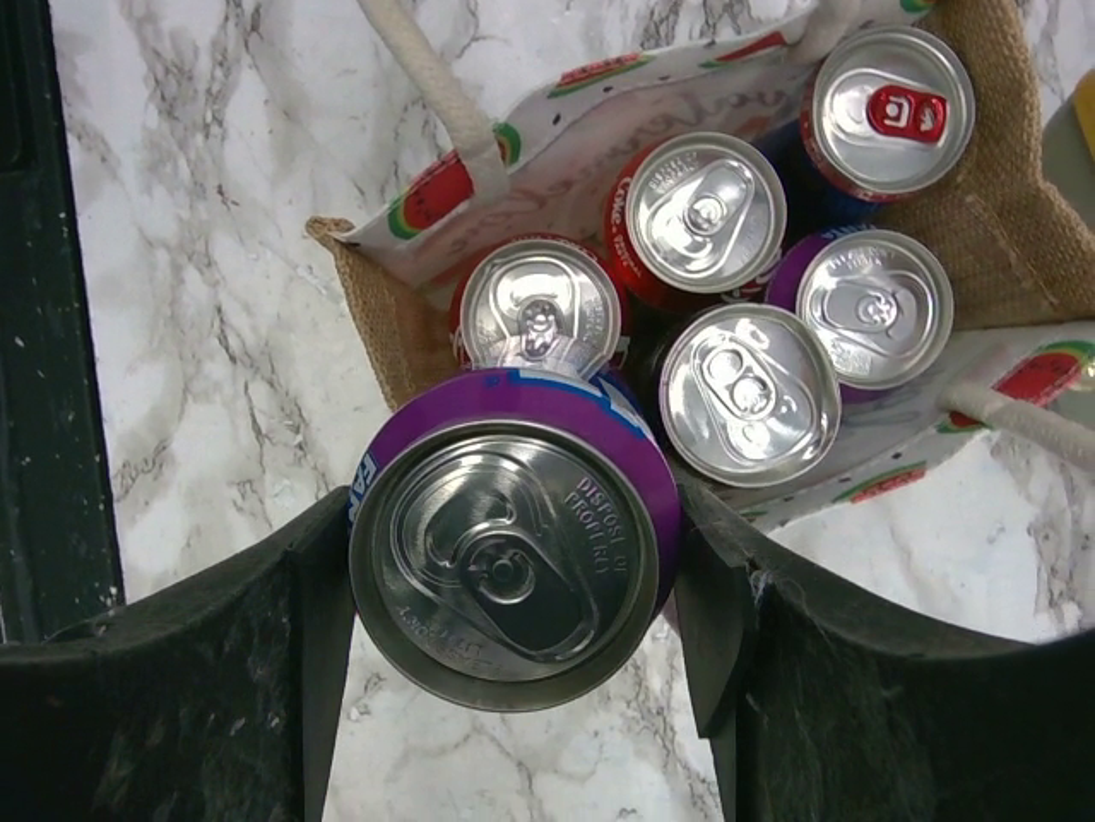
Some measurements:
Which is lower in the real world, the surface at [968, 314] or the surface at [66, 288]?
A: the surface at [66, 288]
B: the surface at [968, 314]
A
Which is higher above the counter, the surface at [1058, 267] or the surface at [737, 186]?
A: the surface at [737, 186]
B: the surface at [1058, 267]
B
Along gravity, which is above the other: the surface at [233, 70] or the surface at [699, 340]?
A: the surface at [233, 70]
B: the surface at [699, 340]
B
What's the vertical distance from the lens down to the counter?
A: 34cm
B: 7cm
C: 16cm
A
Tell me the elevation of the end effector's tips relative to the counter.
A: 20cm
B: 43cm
A
